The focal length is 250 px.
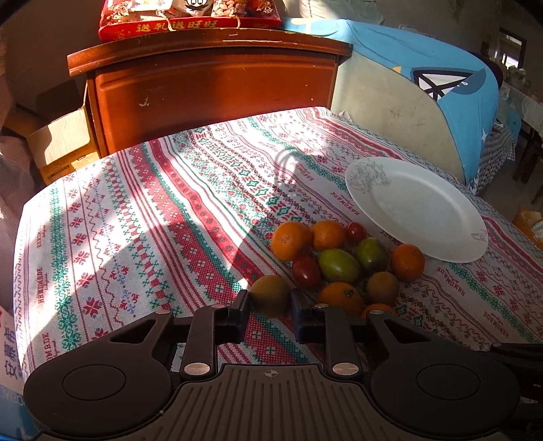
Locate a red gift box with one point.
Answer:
[190, 21]

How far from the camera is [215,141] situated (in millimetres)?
335

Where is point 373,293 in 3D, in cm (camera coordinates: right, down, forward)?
(7.2, 4.2, 16.7)

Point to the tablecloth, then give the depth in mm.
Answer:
[135,221], 217 mm

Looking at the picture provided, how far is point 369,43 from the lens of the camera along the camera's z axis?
0.352 m

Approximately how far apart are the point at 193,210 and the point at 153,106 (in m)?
0.183

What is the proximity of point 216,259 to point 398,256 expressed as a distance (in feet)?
0.487

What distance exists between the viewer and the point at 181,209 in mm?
225

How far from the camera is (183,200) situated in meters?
0.236

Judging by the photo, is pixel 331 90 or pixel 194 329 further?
pixel 331 90

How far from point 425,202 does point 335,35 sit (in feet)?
1.308

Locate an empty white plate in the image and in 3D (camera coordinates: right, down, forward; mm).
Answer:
[417,209], at (174, -30, 268)

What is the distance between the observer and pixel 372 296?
168 mm

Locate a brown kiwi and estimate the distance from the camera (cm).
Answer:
[270, 294], 14.7 cm

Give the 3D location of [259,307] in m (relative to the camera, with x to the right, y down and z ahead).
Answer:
(-0.008, 0.044, 0.149)

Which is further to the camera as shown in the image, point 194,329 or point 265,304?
point 265,304

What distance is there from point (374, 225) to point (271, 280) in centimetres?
14.4

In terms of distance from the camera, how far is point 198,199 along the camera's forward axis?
24.0cm

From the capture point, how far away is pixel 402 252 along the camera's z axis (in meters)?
0.190

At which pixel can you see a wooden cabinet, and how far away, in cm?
(210, 84), 31.3 cm

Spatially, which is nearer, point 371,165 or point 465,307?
point 465,307

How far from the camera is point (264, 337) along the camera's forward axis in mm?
155

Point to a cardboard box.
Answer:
[57,142]
